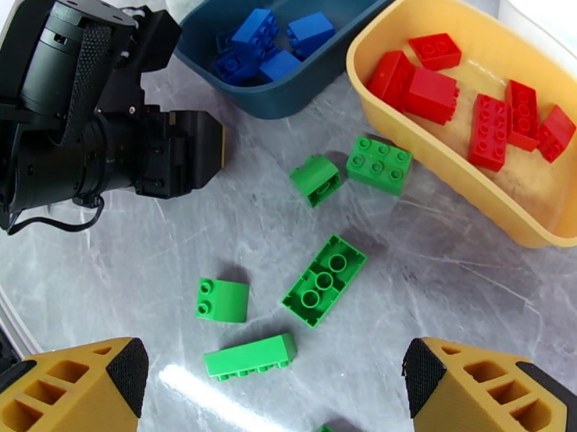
Trimming the picture strip by strip from its top, does the small green brick near (378, 164) survive longer than the long green brick near (330, 273)?
Answer: no
In image coordinates where y increases downward, which object has the bigger y value: the long green brick near (330, 273) or the small green brick near (378, 164)?
Answer: the long green brick
To spot the yellow container near (530, 199) near the beginning of an edge-to-edge sweep of the photo, should the sweep begin at the left or right edge?
Answer: right
In a left-right mirrored copy of this photo, which side shows the small green brick near (378, 164), right or left?
Answer: left
